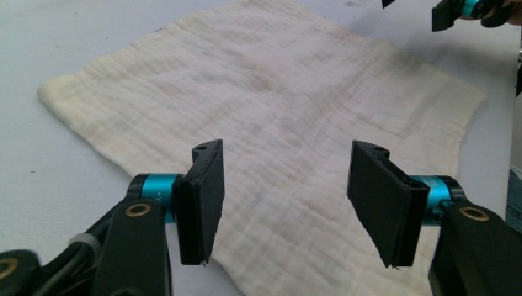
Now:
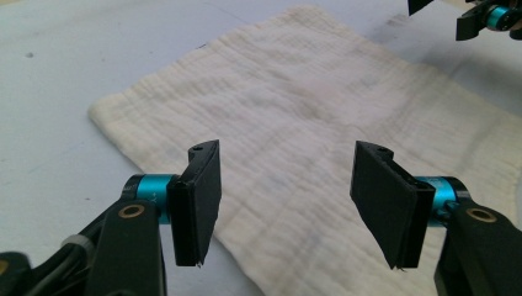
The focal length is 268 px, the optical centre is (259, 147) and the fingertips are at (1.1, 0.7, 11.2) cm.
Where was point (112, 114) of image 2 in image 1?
[61, 93]
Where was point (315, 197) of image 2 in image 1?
[260, 159]
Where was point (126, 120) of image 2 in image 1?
[76, 98]
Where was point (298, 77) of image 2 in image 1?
[252, 53]
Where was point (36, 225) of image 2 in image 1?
out of view
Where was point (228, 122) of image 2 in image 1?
[179, 97]
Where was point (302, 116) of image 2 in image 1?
[253, 89]
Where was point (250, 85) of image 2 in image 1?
[204, 63]
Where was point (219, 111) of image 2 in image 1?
[171, 87]
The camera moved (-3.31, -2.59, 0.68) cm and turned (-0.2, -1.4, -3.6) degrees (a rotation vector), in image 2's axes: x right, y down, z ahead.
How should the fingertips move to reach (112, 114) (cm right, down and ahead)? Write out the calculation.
Match in image 1: (61, 93)
Lens distortion: small
Without the rotation = (61, 93) rotated by (0.2, 1.4, 3.6) degrees = (75, 81)
Disparity in x = 75 − 112 = -37 px
Pixels from centre = 75 − 259 = -184 px
Depth = (focal length × move right − pixels from centre × move ahead) / disparity = (268 × (-3.31) − (-184) × 0.68) / (-37) = (-887.08 − (-125.12)) / (-37) = -761.96 / (-37) = 20.6 cm
Right of the camera ≈ -11.5 cm
Down from the camera ≈ -2.6 cm
From the fingertips = (right, down, depth) − fingertips = (-11.5, -2.6, 20.6) − (1.1, 0.7, 11.2) = (-12.6, -3.3, 9.4) cm
Between the fingers? no
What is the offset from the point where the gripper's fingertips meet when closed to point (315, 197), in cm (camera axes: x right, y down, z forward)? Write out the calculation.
Match in image 1: (260, 159)
Lens distortion: small
Without the rotation = (260, 159) rotated by (0.2, 1.4, 3.6) degrees = (266, 158)
Disparity in x = 266 − 315 = -49 px
Pixels from centre = 266 − 259 = 7 px
Depth = (focal length × move right − pixels from centre × move ahead) / disparity = (268 × (-3.31) − 7 × 0.68) / (-49) = (-887.08 − 4.76) / (-49) = -891.84 / (-49) = 18.2 cm
Right of the camera = (x − centre x) × depth / focal length = (315 − 259) × 18.2 / 268 = 3.8 cm
Down from the camera = (y − centre y) × depth / focal length = (197 − 147) × 18.2 / 268 = 3.4 cm
From the fingertips = (right, down, depth) − fingertips = (3.8, 3.4, 18.2) − (1.1, 0.7, 11.2) = (2.7, 2.7, 7.0) cm
Between the fingers? no
